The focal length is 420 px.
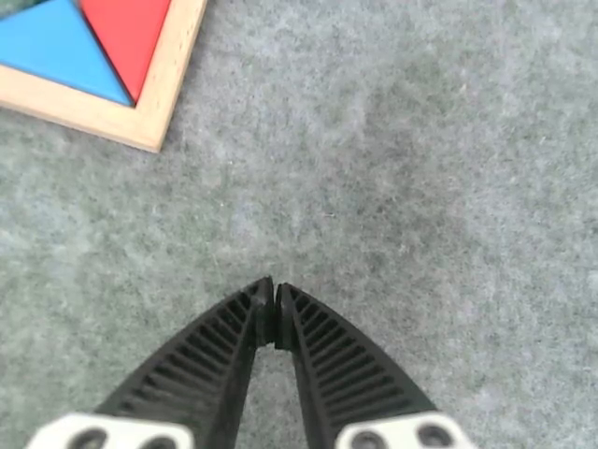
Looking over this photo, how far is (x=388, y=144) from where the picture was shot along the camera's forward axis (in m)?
0.156

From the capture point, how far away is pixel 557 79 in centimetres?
18.0

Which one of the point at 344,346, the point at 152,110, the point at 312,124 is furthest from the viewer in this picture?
the point at 312,124

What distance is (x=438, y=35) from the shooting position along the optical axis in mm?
166

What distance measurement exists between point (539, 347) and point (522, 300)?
0.020m

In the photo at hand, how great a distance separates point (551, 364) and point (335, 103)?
13.3cm

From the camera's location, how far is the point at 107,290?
12.6cm

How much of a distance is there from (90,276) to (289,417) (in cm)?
7.6

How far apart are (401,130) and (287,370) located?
0.312 feet

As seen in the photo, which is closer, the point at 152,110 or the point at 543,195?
the point at 152,110

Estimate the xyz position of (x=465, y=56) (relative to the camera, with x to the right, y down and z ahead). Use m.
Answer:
(0.063, -0.067, 0.168)

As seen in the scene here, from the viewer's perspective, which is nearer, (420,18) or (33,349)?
(33,349)

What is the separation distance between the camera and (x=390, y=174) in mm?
155

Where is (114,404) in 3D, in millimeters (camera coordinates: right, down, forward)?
(-36, 33, 79)

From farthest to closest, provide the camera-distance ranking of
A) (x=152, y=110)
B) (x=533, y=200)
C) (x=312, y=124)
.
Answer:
(x=533, y=200), (x=312, y=124), (x=152, y=110)

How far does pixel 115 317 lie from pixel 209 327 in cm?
4.1

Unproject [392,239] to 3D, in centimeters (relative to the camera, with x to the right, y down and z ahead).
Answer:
(3.1, 0.5, 15.4)

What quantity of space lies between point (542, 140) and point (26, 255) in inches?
7.51

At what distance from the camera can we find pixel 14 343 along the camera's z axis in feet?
0.388

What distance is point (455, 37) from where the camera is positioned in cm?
16.8

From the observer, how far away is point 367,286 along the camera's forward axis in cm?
15.0

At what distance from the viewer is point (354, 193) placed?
151mm
